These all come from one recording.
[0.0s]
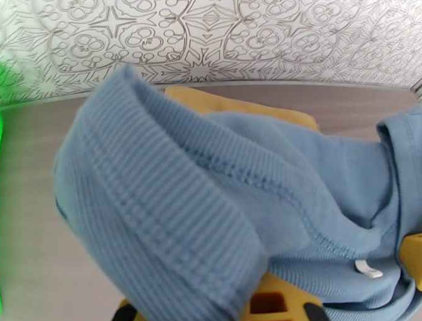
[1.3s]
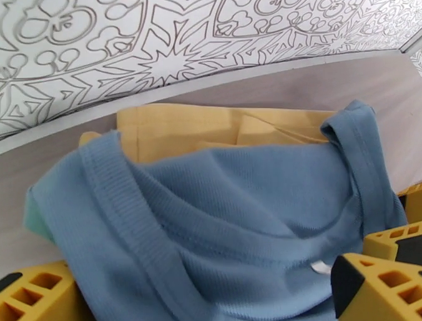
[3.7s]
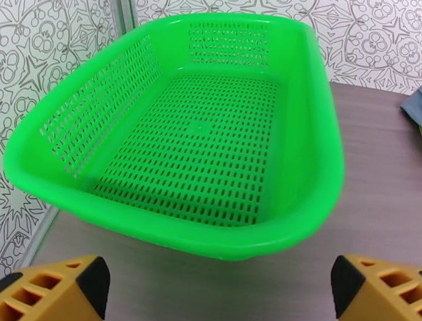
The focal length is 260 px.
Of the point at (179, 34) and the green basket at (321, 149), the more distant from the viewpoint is the point at (179, 34).
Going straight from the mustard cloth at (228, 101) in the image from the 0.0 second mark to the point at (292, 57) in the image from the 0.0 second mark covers 13.3 cm.
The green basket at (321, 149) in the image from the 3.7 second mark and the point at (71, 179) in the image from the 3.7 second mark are 23.3 cm apart.
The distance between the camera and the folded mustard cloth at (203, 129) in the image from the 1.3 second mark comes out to 17.9 cm.
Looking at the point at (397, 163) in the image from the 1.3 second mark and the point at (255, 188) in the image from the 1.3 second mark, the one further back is the point at (397, 163) in the image from the 1.3 second mark.
